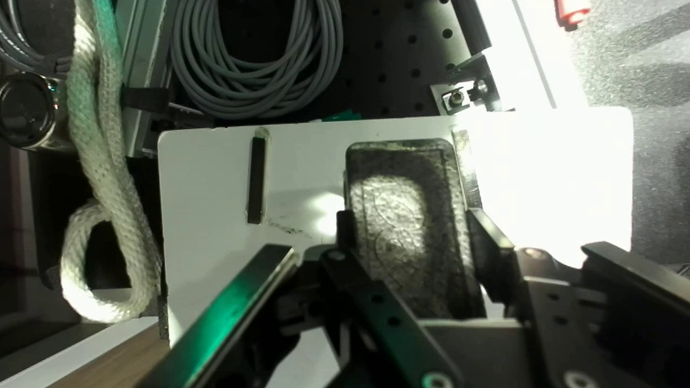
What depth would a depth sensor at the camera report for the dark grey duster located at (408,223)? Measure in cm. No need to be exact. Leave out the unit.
15
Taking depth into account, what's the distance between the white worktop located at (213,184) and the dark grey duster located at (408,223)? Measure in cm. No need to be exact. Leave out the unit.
17
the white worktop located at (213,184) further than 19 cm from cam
Yes.
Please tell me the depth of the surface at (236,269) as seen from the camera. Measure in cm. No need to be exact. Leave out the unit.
27
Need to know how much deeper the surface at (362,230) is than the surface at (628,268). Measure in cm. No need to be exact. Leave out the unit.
4
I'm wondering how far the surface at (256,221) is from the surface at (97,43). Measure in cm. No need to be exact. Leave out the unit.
17
